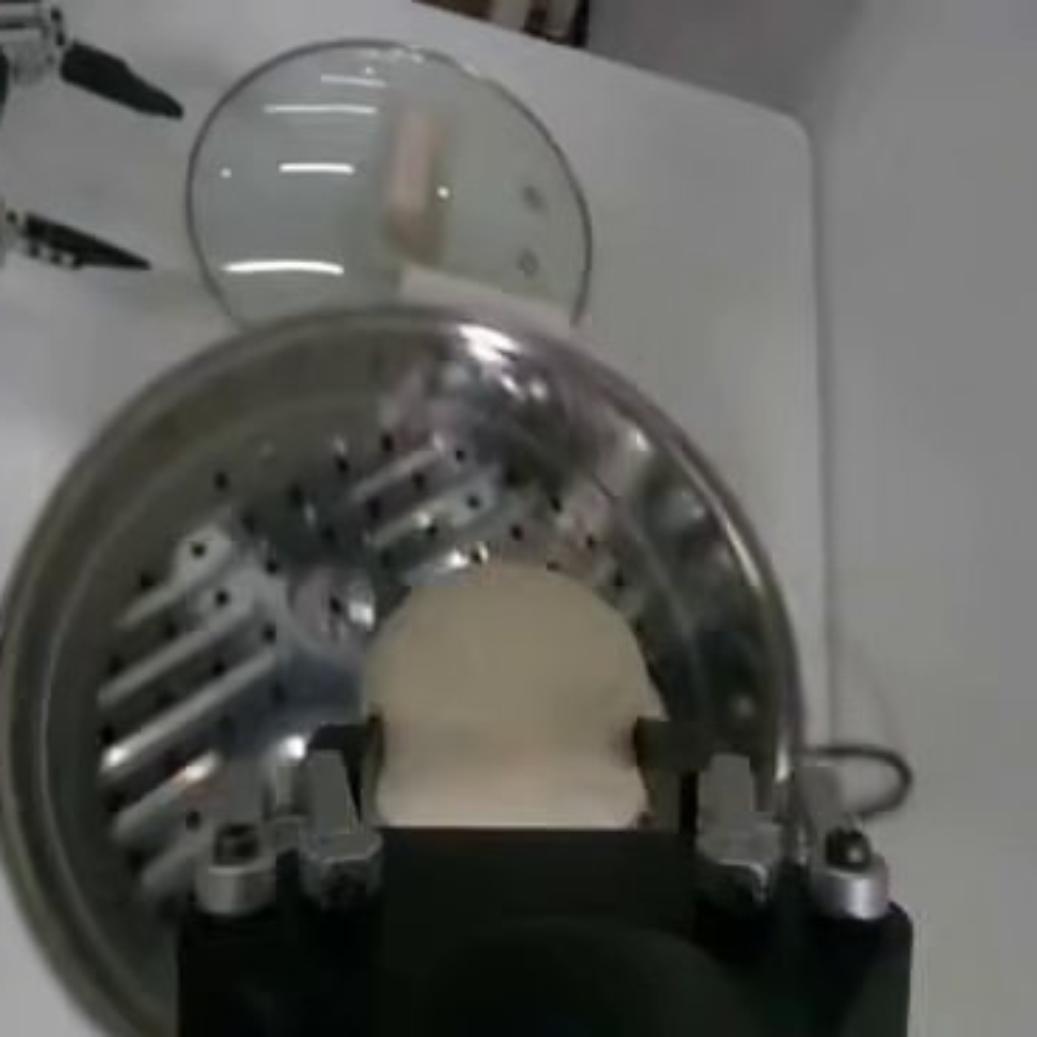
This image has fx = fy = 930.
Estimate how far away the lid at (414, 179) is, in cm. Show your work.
Real span ≈ 27.1 cm
Edges: (189, 185), (572, 175)
Span in pixels = √((572 − 189)² + (185 − 175)²) = 383 px
Distance = focal length × real span ÷ span in pixels = 930 × 27.1 ÷ 383 = 65.8 cm
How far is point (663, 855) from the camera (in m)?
0.16
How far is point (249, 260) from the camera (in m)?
0.60
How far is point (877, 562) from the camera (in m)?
0.60
